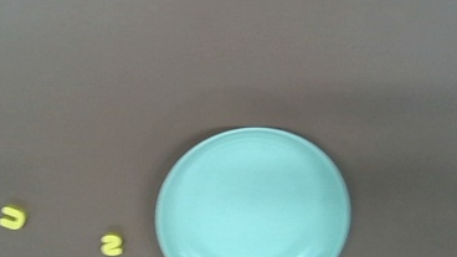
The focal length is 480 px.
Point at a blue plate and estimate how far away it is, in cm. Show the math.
Location: (253, 212)
Opposite edges: (157, 216), (349, 216)
Size in pixels = 349 − 157 = 192 px
True size ≈ 19.9 cm
Depth = focal length × true size / size in pixels = 480 × 19.9 / 192 = 49.8 cm
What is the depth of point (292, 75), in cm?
48.5
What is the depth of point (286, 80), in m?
0.49
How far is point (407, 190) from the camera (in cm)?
51.2
